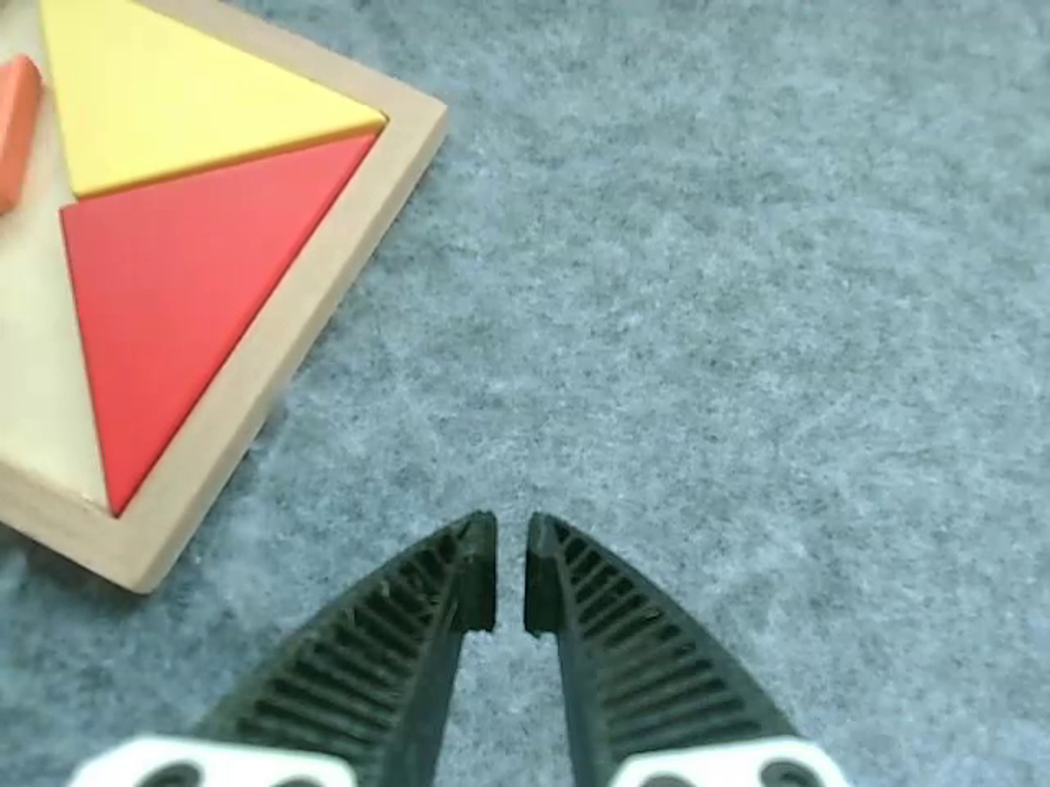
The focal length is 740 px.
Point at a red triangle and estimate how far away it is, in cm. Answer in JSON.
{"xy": [176, 261], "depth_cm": 15.3}
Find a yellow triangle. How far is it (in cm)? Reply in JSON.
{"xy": [161, 102], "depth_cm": 16.4}
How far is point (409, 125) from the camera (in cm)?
16.7
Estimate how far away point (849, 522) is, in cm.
15.5
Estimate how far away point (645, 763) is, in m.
0.075
